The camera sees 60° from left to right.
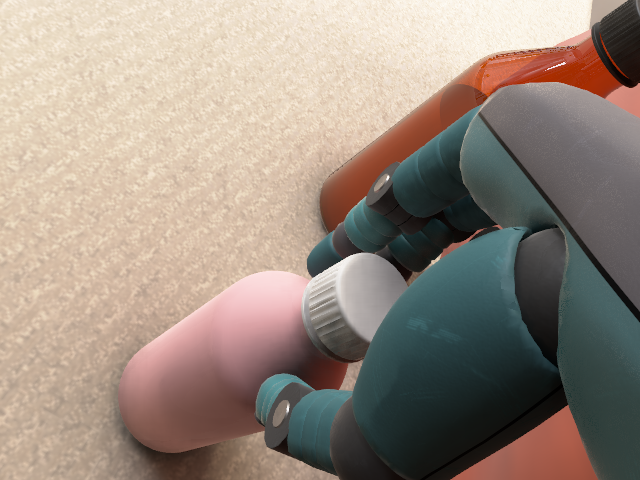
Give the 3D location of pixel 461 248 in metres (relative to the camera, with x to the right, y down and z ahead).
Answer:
(0.023, 0.001, 0.090)

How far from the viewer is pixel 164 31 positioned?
336 millimetres

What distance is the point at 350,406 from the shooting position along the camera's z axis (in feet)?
0.35

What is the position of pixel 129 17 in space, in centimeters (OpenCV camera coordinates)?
(-11.1, -13.0, 32.5)

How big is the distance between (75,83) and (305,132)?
0.14m

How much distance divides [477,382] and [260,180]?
0.881 ft

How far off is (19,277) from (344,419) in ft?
0.63

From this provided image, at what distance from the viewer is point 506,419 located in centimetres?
8.4

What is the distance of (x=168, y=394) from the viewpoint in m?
0.20

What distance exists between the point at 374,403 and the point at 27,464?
186 mm

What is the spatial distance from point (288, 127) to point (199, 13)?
3.60 inches

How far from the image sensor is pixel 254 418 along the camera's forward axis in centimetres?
17.6

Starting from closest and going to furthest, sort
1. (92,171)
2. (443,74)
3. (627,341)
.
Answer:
(627,341), (92,171), (443,74)

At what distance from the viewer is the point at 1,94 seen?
26.6 centimetres

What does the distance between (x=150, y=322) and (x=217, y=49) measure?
18.4cm

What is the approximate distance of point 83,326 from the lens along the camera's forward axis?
0.25m

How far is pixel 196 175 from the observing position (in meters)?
0.31

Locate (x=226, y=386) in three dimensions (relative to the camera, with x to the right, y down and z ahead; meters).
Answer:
(-0.029, 0.045, 0.171)

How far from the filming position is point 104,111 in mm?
294

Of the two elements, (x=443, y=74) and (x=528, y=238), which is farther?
(x=443, y=74)

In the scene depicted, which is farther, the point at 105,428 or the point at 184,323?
the point at 105,428

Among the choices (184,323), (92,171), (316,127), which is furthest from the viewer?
(316,127)

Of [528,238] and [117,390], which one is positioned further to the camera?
[117,390]
